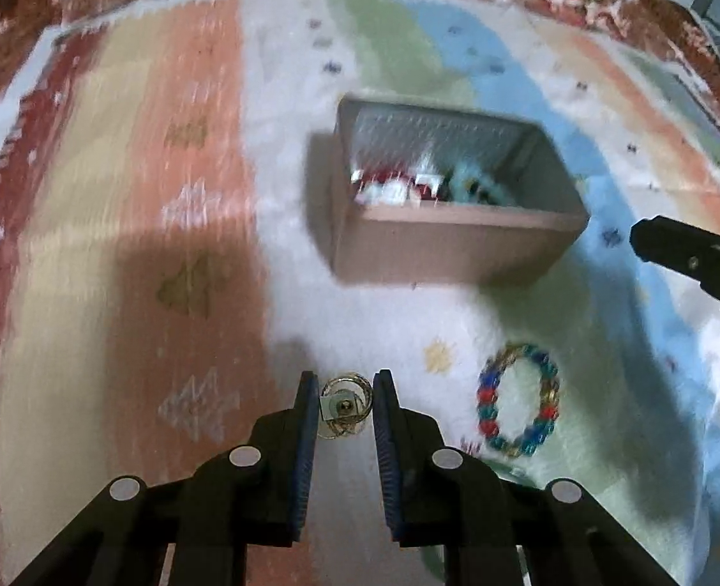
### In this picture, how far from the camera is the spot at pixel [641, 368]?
Roughly 0.23 meters

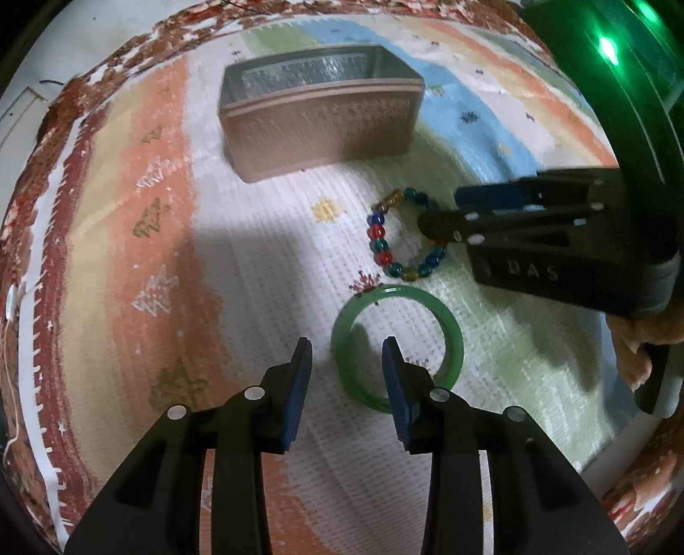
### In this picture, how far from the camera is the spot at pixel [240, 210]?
Roughly 0.17 meters

